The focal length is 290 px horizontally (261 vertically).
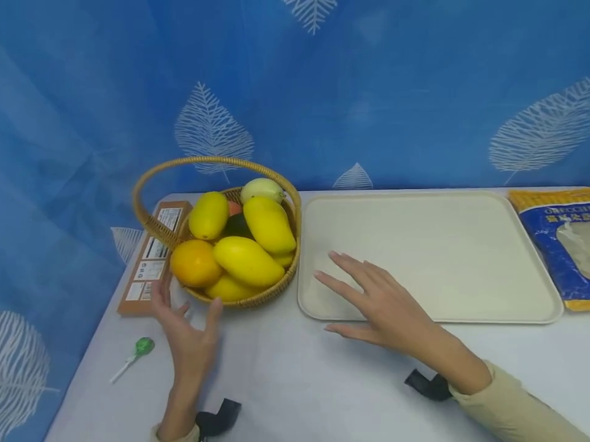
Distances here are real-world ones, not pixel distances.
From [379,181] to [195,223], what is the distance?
0.425 meters

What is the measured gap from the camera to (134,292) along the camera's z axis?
1.721 ft

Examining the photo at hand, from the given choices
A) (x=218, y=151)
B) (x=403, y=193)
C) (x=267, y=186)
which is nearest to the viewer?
(x=267, y=186)

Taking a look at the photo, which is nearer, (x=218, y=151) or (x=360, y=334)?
(x=360, y=334)

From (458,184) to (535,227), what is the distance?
0.185 metres

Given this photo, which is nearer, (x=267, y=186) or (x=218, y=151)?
(x=267, y=186)

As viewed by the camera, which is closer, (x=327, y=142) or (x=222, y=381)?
(x=222, y=381)

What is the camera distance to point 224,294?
1.544ft

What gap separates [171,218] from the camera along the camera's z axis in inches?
24.55

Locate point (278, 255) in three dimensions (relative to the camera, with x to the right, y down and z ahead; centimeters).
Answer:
(-2.8, 6.4, 48.5)

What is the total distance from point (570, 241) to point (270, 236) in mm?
514

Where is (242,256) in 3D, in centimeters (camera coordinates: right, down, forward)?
(-8.1, 6.0, 44.4)

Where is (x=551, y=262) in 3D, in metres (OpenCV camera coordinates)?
(0.442, 0.079, 0.491)

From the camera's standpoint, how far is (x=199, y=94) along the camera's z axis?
1.659ft

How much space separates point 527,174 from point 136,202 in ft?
2.499

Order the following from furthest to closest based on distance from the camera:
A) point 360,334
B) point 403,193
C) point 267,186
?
point 403,193 > point 267,186 > point 360,334

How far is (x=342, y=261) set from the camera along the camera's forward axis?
401mm

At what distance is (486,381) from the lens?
12.38 inches

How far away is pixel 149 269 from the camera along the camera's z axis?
0.554 m

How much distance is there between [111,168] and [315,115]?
41.1cm

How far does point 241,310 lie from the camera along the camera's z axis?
0.509m

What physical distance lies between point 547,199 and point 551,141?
12.2 centimetres

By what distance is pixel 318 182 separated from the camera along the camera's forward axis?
2.238 feet
